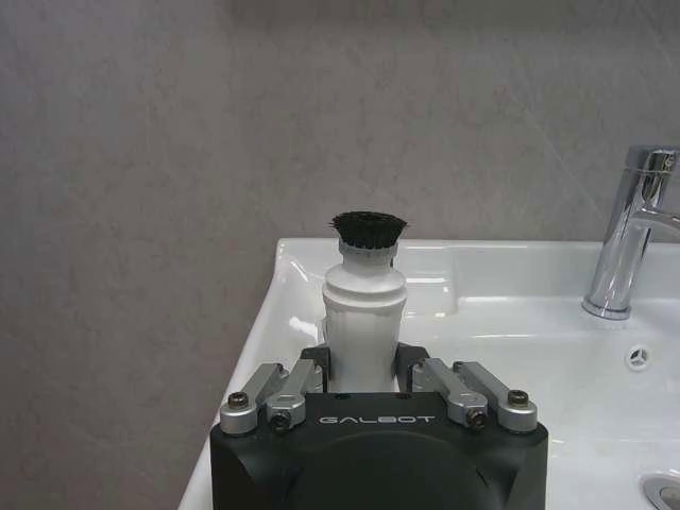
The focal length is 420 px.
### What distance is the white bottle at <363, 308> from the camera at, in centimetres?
The camera is 18.8 cm from the white bottle at <363, 308>.

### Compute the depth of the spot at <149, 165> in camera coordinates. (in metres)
The depth is 0.497 m.

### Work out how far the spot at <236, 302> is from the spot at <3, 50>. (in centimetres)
It's about 38.2 cm.

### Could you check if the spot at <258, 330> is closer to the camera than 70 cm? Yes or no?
Yes

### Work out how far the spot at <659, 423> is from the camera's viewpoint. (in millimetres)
It's 443 mm away.

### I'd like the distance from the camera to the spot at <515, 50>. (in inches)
Roughly 18.5 in from the viewpoint.

